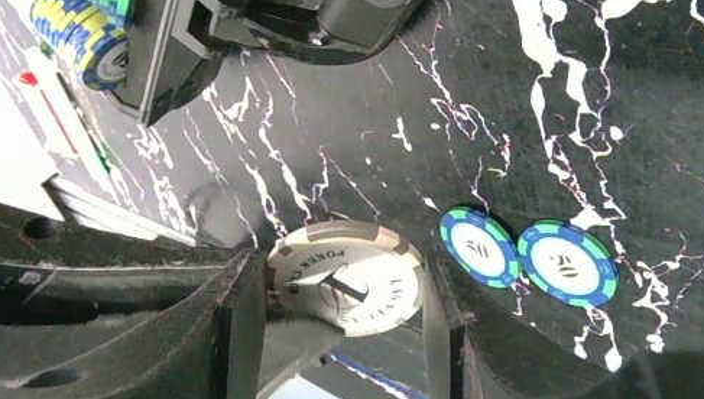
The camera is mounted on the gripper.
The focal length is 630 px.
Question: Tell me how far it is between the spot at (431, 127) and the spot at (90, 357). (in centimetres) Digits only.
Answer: 17.9

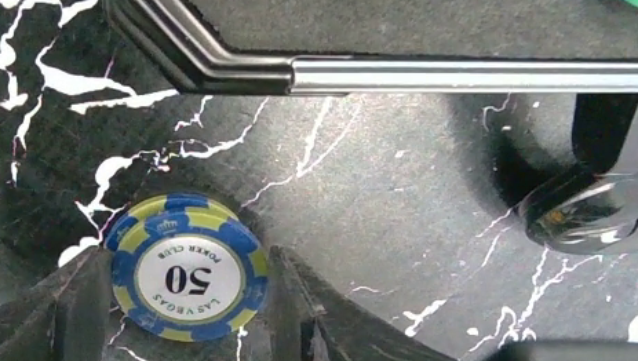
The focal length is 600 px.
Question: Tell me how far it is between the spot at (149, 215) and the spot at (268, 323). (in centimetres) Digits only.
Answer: 5.0

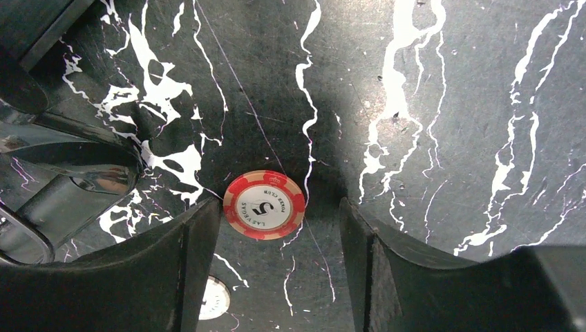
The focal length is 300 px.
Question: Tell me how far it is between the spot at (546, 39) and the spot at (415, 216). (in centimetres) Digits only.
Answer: 9.3

